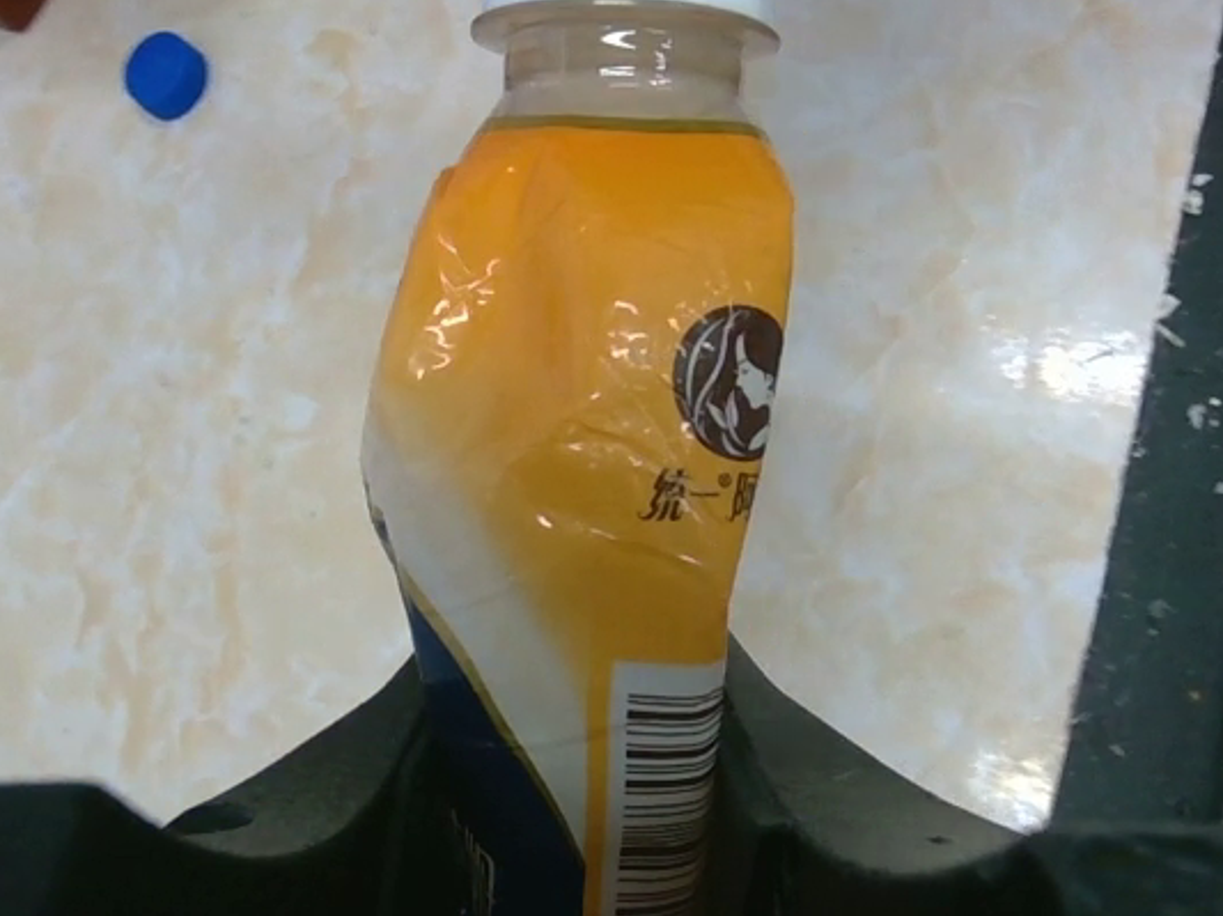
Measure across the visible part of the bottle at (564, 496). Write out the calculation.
True size ≈ 3.5 cm
Opposite edges: (362, 472), (747, 518)
Size in the image = √((747 − 362)² + (518 − 472)²) = 388 px
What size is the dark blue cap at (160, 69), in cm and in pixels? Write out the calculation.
True size ≈ 3.0 cm
Opposite edges: (137, 46), (195, 104)
Size in the image = √((195 − 137)² + (104 − 46)²) = 82 px
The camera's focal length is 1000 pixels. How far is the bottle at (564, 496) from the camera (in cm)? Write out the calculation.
Depth = focal length × true size ÷ size in the image = 1000 × 3.5 ÷ 388 = 9.0 cm
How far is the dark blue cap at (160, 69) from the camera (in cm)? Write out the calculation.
Depth = focal length × true size ÷ size in the image = 1000 × 3.0 ÷ 82 = 36.6 cm
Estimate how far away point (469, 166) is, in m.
0.091
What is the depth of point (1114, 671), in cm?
24.5
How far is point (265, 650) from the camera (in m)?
0.317
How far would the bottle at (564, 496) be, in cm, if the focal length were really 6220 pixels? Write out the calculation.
Depth = focal length × true size ÷ size in the image = 6220 × 3.5 ÷ 388 = 56.1 cm
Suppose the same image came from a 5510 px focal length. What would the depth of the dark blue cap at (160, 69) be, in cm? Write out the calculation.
Depth = focal length × true size ÷ size in the image = 5510 × 3.0 ÷ 82 = 201.6 cm
